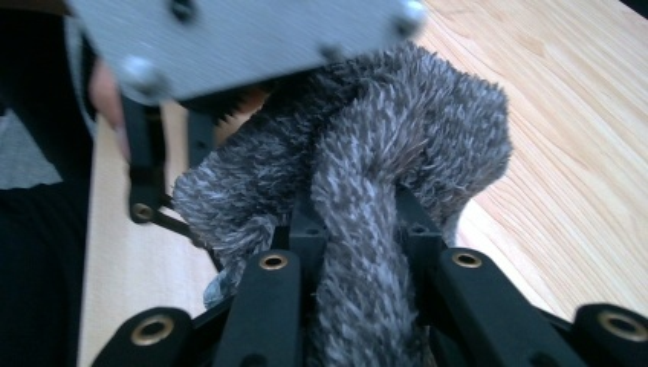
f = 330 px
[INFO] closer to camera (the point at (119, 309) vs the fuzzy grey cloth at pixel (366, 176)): fuzzy grey cloth at pixel (366, 176)
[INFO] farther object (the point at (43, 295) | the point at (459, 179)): point at (43, 295)
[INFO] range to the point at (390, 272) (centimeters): 7.2
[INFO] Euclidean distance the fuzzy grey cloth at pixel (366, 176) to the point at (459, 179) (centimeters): 3.3
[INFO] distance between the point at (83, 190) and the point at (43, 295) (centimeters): 12.2
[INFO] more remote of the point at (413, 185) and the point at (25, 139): point at (25, 139)
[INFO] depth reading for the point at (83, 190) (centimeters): 30.3
